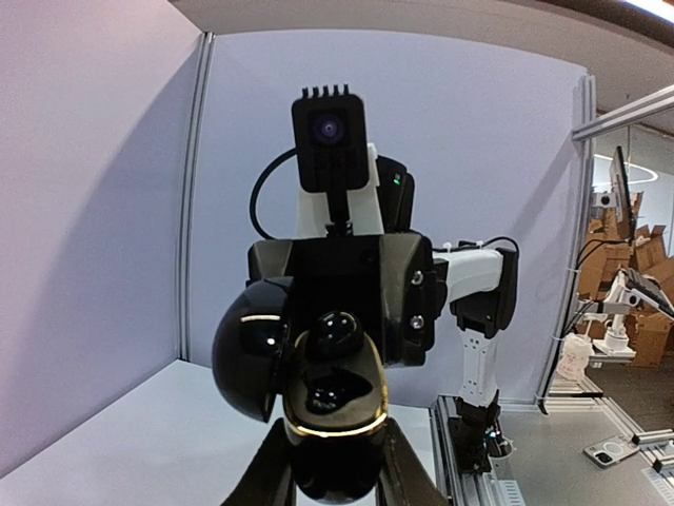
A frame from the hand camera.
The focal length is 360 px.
In this picture, how far from the camera is the surface at (630, 112), in metres?
0.498 m

In this picture, how far from the camera is the surface at (270, 314), in metres?
0.079 m

In this picture, how far from the camera is the surface at (308, 299), in metres?
0.189 m

In this picture, how far from the camera is the surface at (477, 58), in metres?
0.767 m

In this picture, how far from the camera is the surface at (313, 417), in metres?
0.064 m

In this picture, how far from the camera is the surface at (147, 296), in metres?
0.808 m

Depth estimate for the surface at (511, 444), please. (Unit: metres)
0.654 m

Give the 3D distance separating the surface at (630, 112) and the surface at (313, 417). (Unit: metres)
0.784 m

